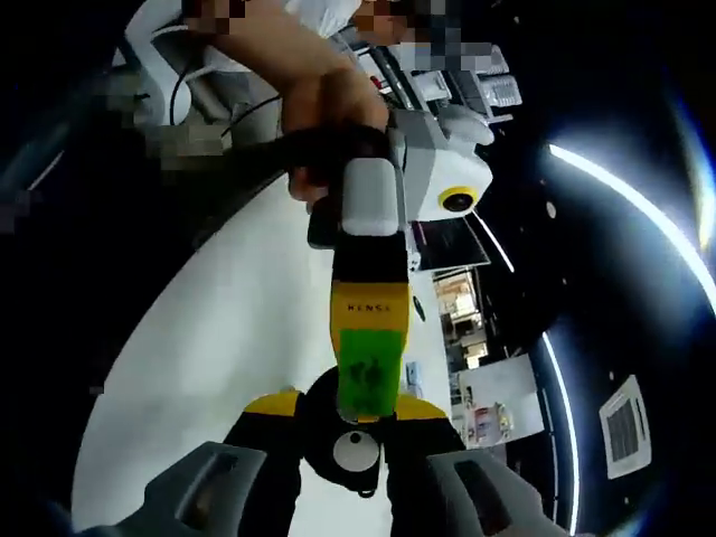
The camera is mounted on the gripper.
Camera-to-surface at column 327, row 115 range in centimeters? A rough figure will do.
11 cm
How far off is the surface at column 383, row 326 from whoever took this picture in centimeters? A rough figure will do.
7 cm
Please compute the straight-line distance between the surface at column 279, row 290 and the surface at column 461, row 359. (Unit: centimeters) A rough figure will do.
556 cm
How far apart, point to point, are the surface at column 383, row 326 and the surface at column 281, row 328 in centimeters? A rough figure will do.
11 cm
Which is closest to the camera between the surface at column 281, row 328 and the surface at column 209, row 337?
the surface at column 209, row 337
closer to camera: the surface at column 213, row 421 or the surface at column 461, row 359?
the surface at column 213, row 421
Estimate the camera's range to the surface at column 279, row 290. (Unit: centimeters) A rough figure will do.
17 cm
